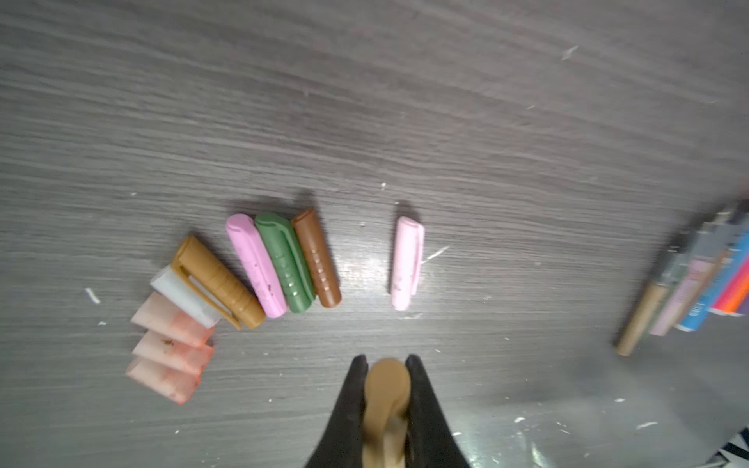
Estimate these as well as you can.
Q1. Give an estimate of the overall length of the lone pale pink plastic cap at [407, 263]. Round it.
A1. About 6 cm

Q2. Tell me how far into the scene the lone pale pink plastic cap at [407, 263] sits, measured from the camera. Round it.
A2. About 16 cm

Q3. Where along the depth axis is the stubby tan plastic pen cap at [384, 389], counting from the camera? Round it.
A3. About 7 cm

